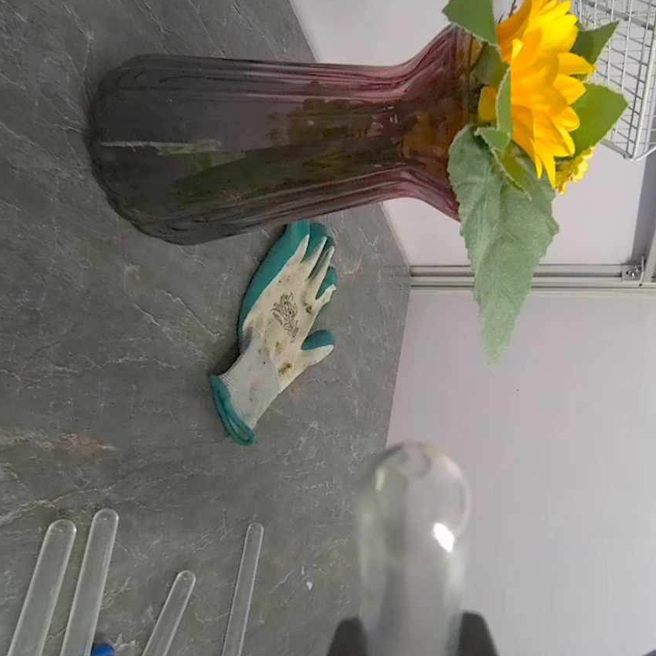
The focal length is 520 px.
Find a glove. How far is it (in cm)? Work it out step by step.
Pixel: (293, 285)
Opposite edges: (237, 442), (326, 233)
Size in pixels = √((326 − 237)² + (442 − 233)²) = 227 px
Real size ≈ 20.4 cm
Distance = focal length × real size ÷ size in pixels = 520 × 20.4 ÷ 227 = 46.7 cm
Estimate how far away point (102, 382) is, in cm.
30.3
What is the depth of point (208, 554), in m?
0.40
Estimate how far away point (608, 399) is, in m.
0.78
